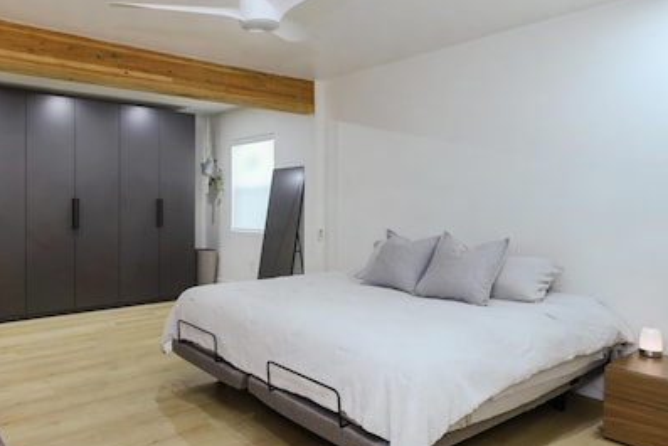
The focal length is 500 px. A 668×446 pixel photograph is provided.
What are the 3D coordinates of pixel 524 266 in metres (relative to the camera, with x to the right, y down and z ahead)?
(1.20, 0.28, 3.45)

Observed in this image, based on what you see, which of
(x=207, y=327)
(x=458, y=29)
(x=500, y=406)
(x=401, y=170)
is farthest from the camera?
(x=401, y=170)

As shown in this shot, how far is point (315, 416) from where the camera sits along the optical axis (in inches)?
93.2

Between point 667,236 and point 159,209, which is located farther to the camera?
point 159,209

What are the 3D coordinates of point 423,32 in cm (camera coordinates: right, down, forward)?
(64, -141, 379)

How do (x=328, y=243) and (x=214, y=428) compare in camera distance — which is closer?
(x=214, y=428)

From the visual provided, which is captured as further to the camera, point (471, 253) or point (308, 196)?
point (308, 196)

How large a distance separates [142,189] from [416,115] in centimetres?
332

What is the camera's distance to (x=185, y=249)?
20.5ft

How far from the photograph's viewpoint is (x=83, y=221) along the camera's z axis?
5292mm

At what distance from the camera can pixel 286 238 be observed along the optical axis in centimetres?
567

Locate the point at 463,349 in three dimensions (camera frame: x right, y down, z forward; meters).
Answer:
(0.55, 0.55, 2.33)

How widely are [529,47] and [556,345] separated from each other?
214cm

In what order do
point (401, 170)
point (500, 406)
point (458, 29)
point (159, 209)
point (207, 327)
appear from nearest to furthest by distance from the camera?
point (500, 406), point (207, 327), point (458, 29), point (401, 170), point (159, 209)

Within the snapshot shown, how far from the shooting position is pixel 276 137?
239 inches

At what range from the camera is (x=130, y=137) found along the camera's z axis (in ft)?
18.4

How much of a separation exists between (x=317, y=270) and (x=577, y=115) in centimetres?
272

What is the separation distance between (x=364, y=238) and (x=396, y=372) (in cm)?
285

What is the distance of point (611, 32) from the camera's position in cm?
343

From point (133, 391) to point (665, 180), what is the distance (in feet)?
11.7

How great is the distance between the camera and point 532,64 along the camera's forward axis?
12.4ft

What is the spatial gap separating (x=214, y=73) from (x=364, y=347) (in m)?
3.01

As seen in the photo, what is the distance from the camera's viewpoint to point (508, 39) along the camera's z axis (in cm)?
387
